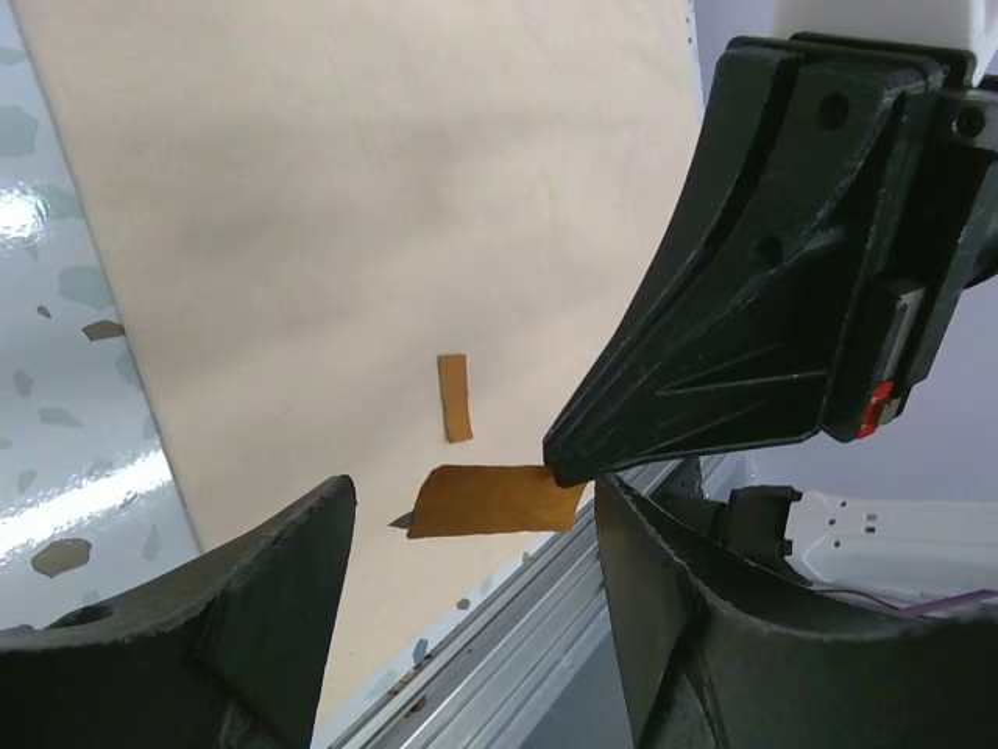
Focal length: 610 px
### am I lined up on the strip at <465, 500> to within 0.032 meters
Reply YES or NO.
YES

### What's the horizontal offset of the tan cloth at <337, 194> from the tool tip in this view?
0.081 meters to the left

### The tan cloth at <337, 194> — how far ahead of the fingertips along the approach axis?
0.207 meters

